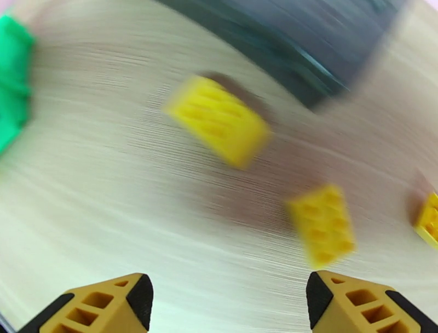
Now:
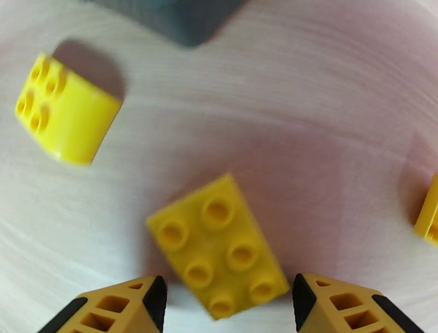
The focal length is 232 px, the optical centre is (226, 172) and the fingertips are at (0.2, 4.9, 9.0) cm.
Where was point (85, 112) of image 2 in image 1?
[254, 135]
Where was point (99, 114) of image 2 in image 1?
[260, 138]
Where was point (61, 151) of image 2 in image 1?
[232, 155]
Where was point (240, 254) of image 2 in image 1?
[338, 225]
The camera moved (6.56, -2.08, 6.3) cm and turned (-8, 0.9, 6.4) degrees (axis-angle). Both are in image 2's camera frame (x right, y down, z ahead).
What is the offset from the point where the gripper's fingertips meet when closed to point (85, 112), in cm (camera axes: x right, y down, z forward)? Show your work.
Match in image 1: (254, 135)
Lens distortion: too large to triangulate
Depth ≈ 7.3 cm
Right of the camera ≈ -5.4 cm
Down from the camera ≈ -2.3 cm
Offset = (right, down, depth) − fingertips = (-5.4, -2.3, 7.3) − (0.2, 4.9, 9.0) = (-5.6, -7.2, -1.7) cm
Between the fingers? no
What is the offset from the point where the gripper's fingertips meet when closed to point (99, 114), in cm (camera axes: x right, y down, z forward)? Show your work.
Match in image 1: (260, 138)
Lens distortion: too large to triangulate
Depth ≈ 7.9 cm
Right of the camera ≈ -5.0 cm
Down from the camera ≈ -2.3 cm
Offset = (right, down, depth) − fingertips = (-5.0, -2.3, 7.9) − (0.2, 4.9, 9.0) = (-5.2, -7.2, -1.1) cm
Between the fingers? no
